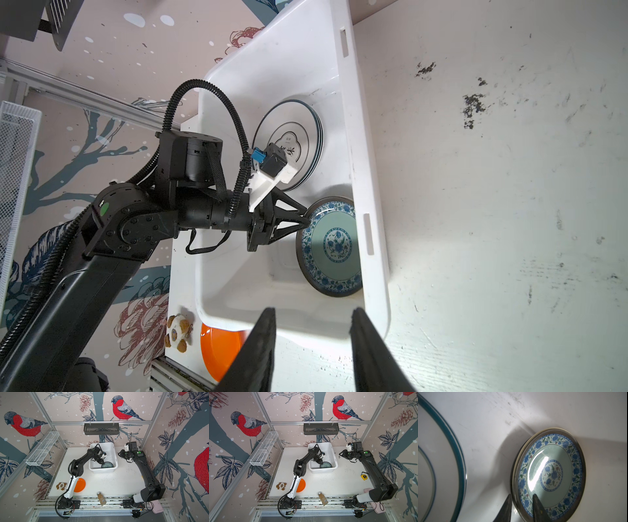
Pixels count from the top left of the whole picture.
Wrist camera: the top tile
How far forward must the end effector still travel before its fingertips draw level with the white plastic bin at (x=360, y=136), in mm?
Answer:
171 millimeters.
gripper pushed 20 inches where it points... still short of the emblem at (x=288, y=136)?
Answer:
Nope.
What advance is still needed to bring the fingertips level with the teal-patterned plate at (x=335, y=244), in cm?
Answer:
23.6 centimeters.
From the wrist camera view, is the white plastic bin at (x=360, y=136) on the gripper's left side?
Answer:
Nope.
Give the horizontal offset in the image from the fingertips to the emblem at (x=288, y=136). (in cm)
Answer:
4.5 centimeters left.
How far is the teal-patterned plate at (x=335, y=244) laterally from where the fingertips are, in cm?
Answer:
4.0 centimeters right.
